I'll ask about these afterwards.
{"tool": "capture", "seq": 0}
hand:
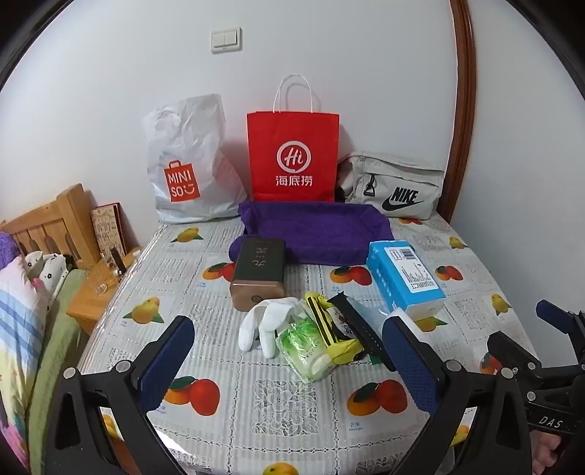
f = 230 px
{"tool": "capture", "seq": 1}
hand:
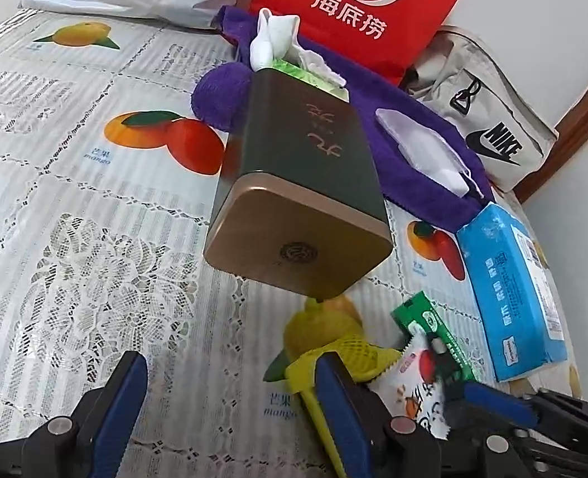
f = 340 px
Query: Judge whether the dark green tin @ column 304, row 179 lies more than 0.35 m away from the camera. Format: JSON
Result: {"estimate": false}
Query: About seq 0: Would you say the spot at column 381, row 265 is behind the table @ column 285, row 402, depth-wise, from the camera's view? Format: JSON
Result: {"estimate": true}
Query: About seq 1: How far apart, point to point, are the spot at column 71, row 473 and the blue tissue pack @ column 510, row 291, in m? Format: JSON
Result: {"estimate_m": 0.320}
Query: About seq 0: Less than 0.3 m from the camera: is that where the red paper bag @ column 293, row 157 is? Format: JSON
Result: {"estimate": false}
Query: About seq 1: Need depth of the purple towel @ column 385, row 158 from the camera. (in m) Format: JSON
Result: {"estimate_m": 0.268}
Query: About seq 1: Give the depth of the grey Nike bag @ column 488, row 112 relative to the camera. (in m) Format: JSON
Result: {"estimate_m": 0.450}
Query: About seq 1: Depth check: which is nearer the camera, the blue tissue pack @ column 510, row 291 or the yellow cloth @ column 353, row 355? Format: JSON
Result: {"estimate": "yellow cloth"}
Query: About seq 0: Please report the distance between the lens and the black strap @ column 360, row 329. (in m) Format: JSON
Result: {"estimate_m": 0.273}
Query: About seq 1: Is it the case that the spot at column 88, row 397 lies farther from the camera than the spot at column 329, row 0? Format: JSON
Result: {"estimate": false}
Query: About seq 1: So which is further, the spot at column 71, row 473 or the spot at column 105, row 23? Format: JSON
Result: {"estimate": "spot at column 105, row 23"}
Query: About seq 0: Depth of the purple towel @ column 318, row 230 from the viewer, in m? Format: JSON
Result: {"estimate_m": 0.540}
